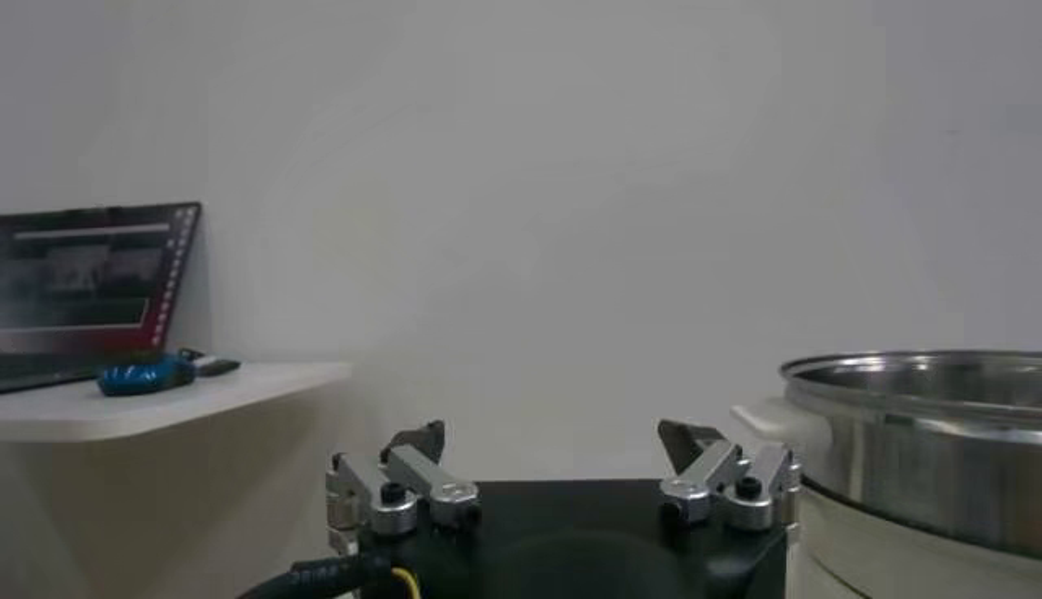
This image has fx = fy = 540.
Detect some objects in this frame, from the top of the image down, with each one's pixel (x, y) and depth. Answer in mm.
laptop: [83, 292], 748 mm
blue computer mouse: [168, 371], 483 mm
stainless steel pot: [943, 443], 274 mm

